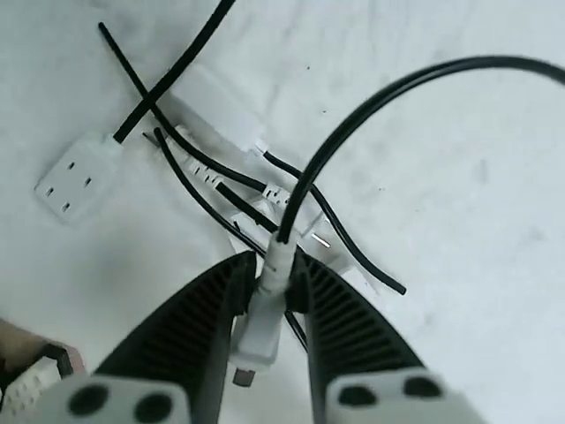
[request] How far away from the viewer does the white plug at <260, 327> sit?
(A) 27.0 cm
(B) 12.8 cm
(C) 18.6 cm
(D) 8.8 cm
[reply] B
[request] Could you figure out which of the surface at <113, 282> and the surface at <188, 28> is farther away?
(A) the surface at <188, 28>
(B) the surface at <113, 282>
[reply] B
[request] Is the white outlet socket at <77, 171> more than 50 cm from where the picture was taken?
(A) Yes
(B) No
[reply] B
